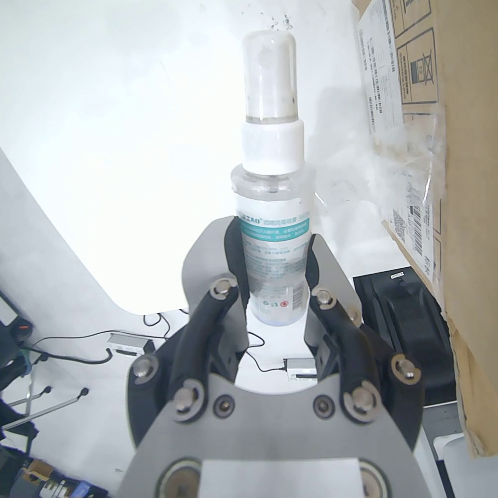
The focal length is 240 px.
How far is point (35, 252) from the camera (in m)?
1.169
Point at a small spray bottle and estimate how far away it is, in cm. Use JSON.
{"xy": [273, 181], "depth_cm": 9.7}
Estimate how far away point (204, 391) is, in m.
0.060
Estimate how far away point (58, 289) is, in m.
1.281
